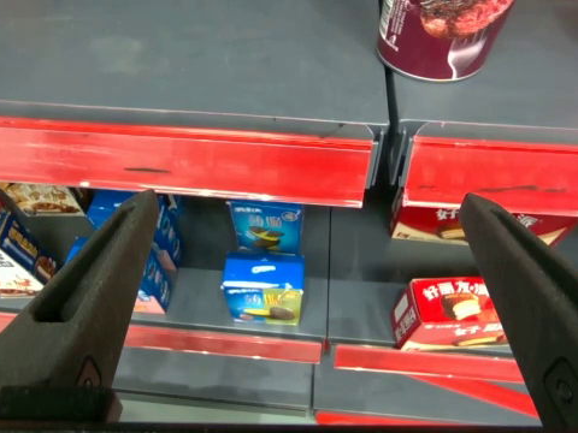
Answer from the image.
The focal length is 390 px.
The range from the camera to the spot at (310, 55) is 24.5 centimetres.
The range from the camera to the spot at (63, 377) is 6.8 centimetres.
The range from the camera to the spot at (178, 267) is 61.6 centimetres.
